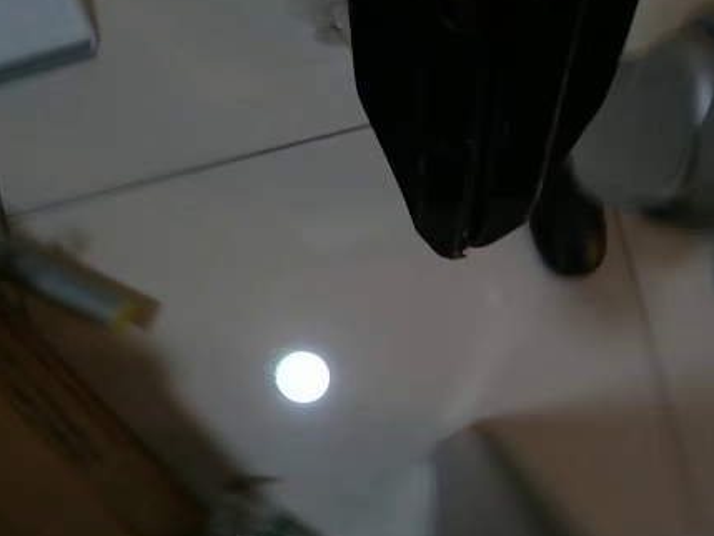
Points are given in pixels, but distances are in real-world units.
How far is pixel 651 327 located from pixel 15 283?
623mm

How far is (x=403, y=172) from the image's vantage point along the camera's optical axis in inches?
3.43

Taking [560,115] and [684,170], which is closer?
[560,115]

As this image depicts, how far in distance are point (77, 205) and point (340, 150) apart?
0.26m

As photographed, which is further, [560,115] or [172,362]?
[172,362]

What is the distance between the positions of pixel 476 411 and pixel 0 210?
0.51m

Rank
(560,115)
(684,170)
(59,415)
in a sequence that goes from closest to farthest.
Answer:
(560,115), (684,170), (59,415)

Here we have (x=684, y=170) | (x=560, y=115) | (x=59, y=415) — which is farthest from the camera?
(x=59, y=415)

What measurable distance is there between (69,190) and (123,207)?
5.6cm

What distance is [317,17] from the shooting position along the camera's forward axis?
26.05 inches

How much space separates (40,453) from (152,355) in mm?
181

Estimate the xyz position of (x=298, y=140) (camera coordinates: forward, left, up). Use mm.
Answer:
(668, 56, 124)

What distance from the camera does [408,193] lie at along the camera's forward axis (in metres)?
0.09

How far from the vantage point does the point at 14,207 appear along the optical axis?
67.4cm

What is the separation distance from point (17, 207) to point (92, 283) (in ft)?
0.36

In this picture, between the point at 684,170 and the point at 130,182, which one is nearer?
the point at 684,170

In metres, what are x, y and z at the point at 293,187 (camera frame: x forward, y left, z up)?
(0.668, 0.061, 0.079)

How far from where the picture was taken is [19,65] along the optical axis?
67.0 centimetres

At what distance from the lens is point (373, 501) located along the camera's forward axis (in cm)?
65.5

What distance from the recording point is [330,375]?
66.1 cm

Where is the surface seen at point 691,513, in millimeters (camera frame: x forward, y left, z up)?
(655, -355, -261)

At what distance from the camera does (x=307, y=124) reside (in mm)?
669

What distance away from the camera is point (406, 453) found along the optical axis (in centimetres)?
65.4
